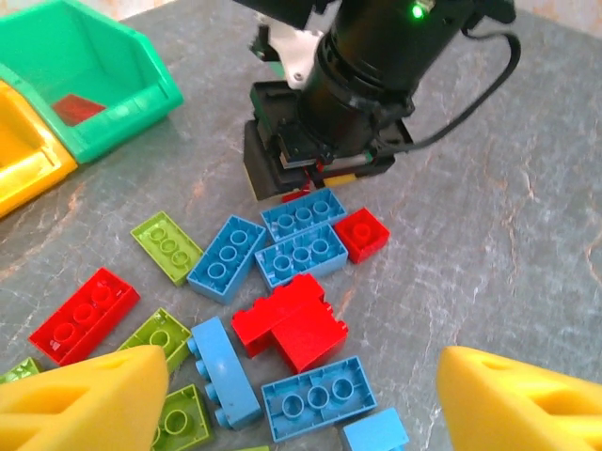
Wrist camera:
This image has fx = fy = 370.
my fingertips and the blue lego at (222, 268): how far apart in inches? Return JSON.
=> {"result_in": 7.5}
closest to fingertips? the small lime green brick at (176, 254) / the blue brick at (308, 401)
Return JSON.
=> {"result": "blue brick"}
